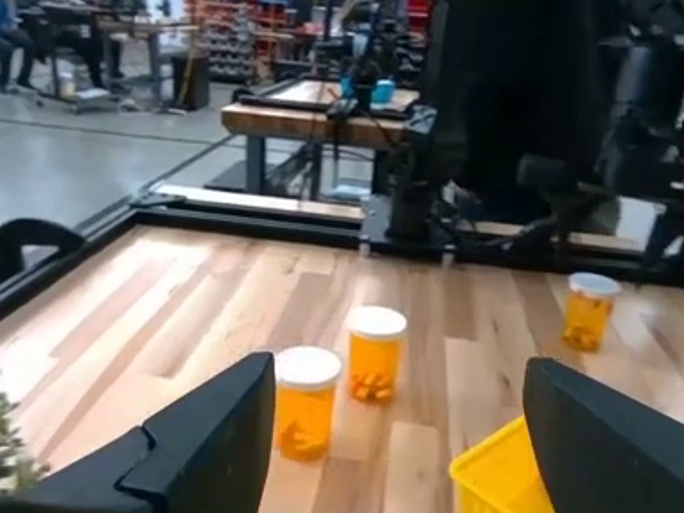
| depth to the spot at column 110, row 31 | 472.2 cm |
| the spot at column 175, row 122 → the pill bottles at pixel column 376, row 354 length | 516.7 cm |
| the pill bottles at pixel column 376, row 354 z-depth | 44.2 cm |
| d(the spot at column 632, row 291, the spot at column 546, row 467) | 68.6 cm |
| the spot at column 666, row 282 camera range | 71.7 cm |
| the spot at column 110, row 31 → the spot at column 194, row 36 length | 71.6 cm |
